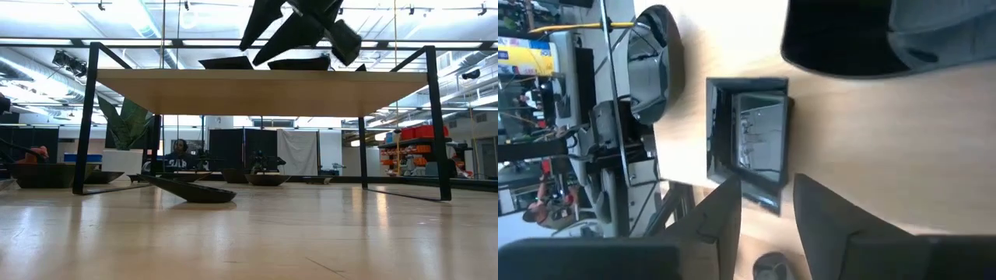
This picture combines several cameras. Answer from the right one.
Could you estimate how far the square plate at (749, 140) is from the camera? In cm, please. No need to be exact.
14 cm
